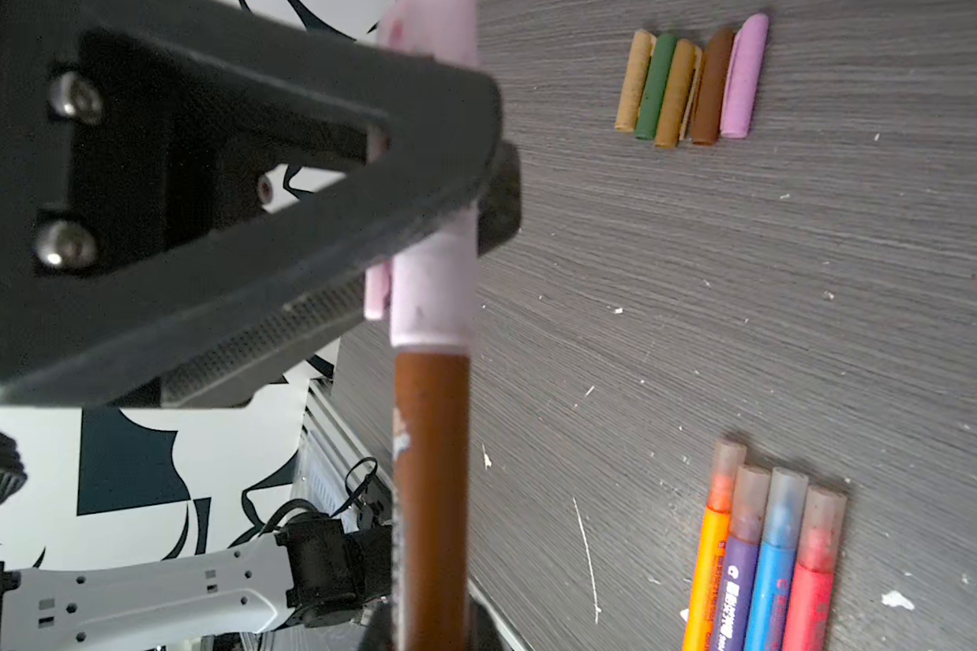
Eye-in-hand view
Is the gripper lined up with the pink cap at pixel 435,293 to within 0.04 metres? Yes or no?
no
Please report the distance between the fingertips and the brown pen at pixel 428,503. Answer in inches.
about 1.2 inches
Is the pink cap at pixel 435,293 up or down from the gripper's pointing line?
up
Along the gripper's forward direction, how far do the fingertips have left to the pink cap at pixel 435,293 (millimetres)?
about 12 millimetres
